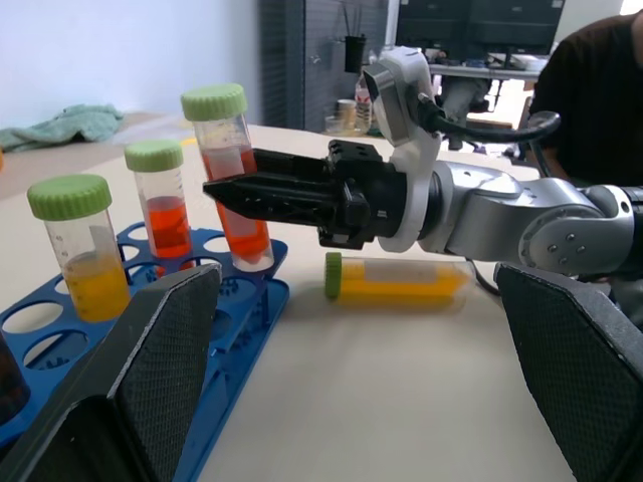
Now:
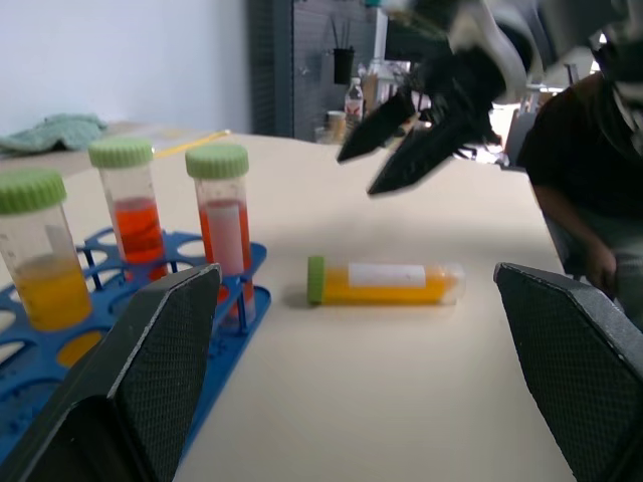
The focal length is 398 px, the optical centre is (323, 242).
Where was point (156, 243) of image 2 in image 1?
[184, 239]
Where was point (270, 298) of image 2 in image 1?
[289, 293]
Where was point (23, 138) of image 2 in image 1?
[44, 129]
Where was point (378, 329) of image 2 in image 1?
[391, 324]
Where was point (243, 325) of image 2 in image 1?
[266, 318]
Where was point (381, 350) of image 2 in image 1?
[394, 344]
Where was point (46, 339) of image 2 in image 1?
[92, 330]
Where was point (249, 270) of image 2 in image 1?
[272, 266]
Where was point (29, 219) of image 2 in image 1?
[80, 222]
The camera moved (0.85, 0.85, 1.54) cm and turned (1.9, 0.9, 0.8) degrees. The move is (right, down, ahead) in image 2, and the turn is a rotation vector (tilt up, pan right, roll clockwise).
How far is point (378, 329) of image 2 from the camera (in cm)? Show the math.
Match in image 1: (391, 324)
Lens distortion: small
Corrected for the turn = (391, 324) rotated by (-1.9, -0.9, -0.8) degrees = (386, 337)
Shift in x = 386 - 378 = 8 px, too small to triangulate
Depth ≈ 26.9 cm
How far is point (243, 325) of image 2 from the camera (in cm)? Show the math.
Match in image 1: (266, 318)
Lens distortion: small
Corrected for the turn = (266, 318) rotated by (-1.9, -0.9, -0.8) degrees = (260, 333)
Shift in x = 260 - 243 = 17 px
Pixels from centre = 260 - 323 = -63 px
Depth = (focal length * move right - pixels from centre * move ahead) / shift = (398 * 0.85 - (-63) * 1.54) / 17 = (338.3 - (-97.02)) / 17 = 435.32 / 17 = 25.6 cm
